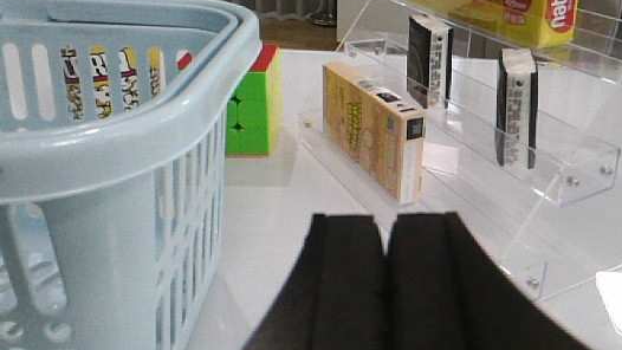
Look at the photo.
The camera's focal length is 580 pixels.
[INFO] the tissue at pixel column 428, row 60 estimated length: 7.9 cm
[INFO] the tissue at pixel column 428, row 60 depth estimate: 49.8 cm
